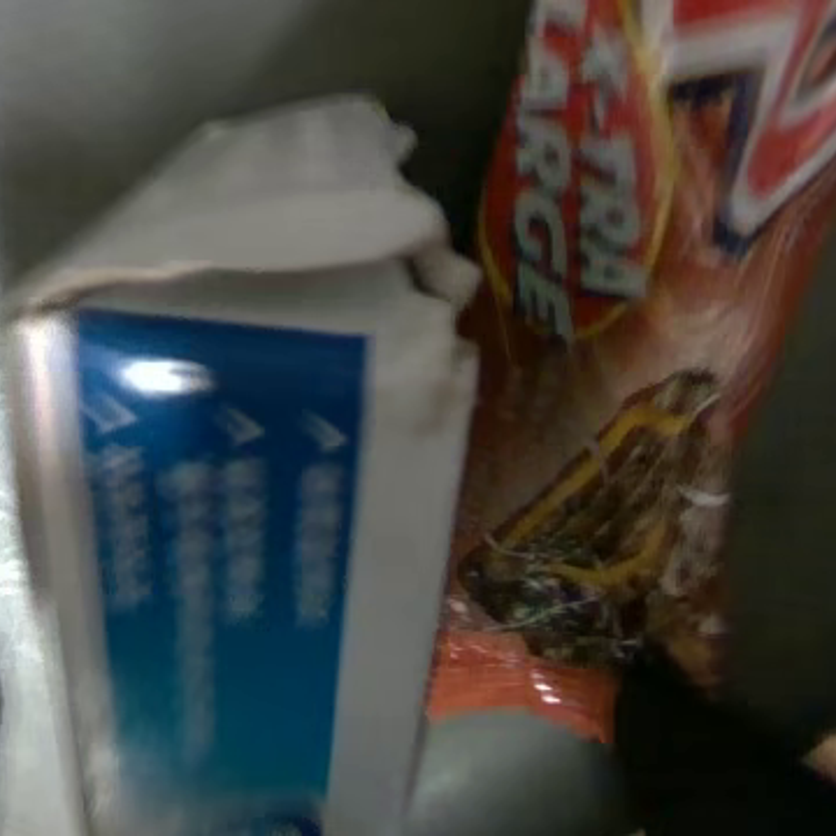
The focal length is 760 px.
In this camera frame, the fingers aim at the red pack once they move up.
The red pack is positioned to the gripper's right.
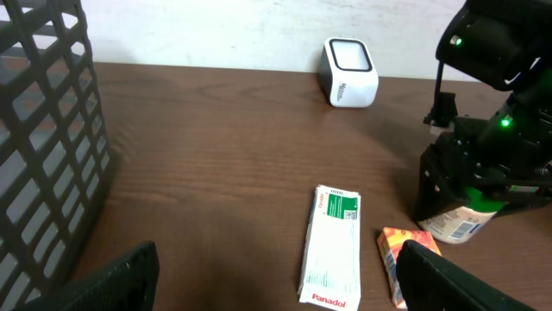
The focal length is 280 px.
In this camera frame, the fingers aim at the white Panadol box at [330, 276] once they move down.
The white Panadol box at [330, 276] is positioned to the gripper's right.
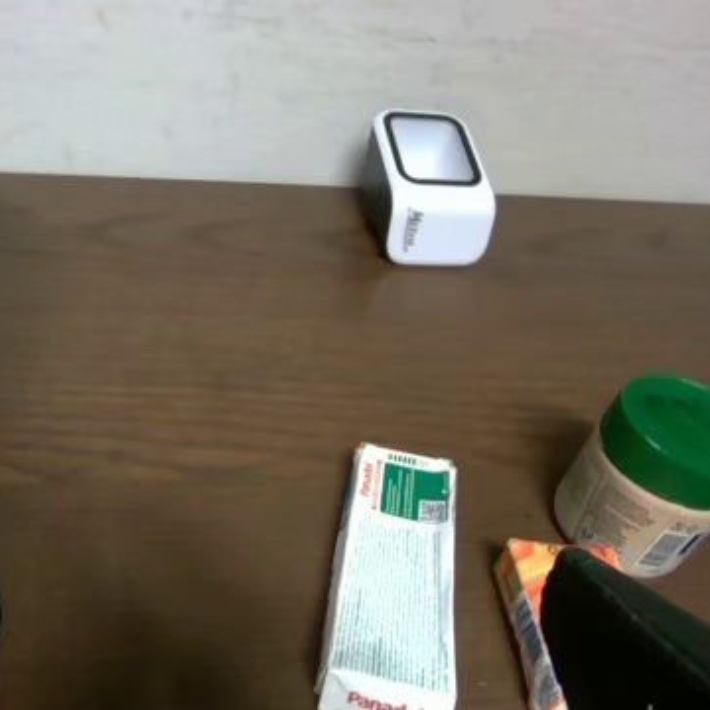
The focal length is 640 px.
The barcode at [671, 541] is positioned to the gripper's right.
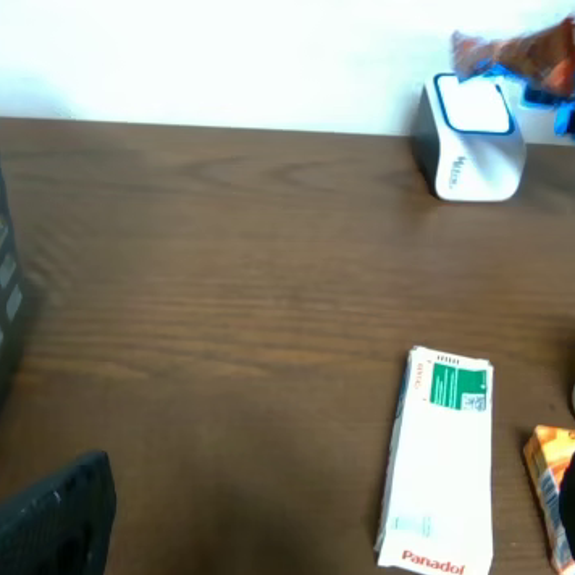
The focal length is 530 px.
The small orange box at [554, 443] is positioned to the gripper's right.
